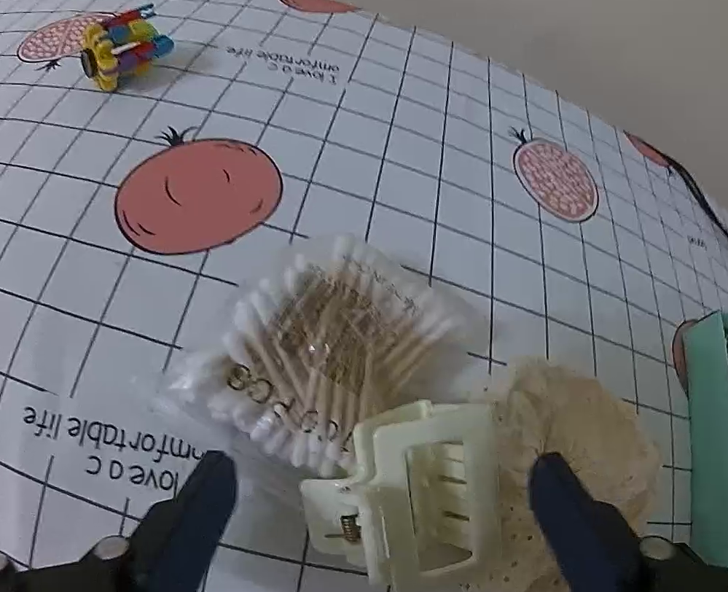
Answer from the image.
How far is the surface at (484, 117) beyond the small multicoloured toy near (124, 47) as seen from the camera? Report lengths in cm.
8.3 cm.
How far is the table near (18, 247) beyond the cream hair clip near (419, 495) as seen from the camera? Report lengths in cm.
3.5 cm.
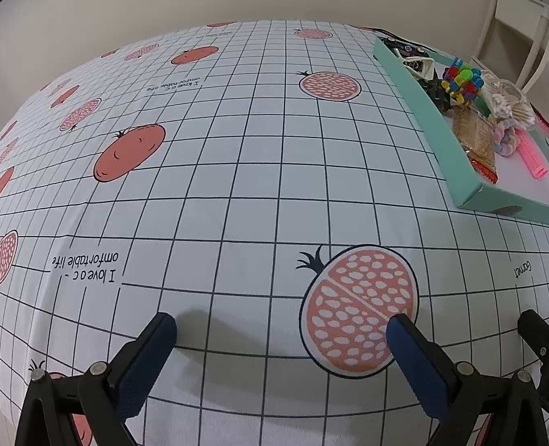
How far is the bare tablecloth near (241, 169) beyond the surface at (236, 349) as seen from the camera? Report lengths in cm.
5.6 cm.
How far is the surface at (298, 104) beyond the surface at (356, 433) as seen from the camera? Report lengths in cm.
12.1 cm.
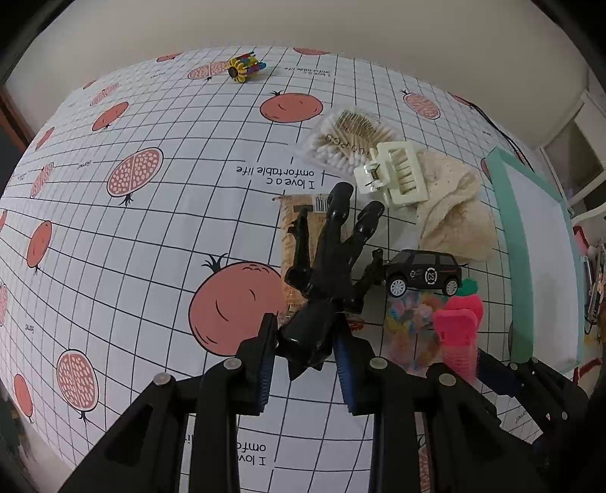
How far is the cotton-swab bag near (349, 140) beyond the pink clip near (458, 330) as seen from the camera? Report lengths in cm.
5.8 cm.
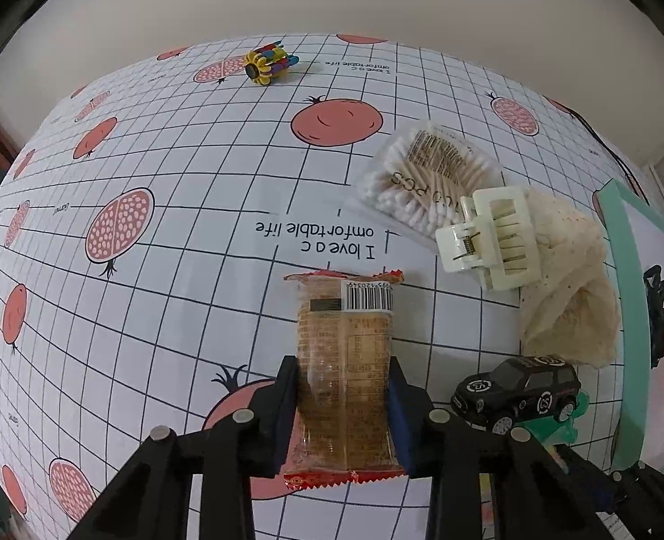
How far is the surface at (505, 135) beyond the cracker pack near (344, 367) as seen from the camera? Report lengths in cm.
9.6 cm.
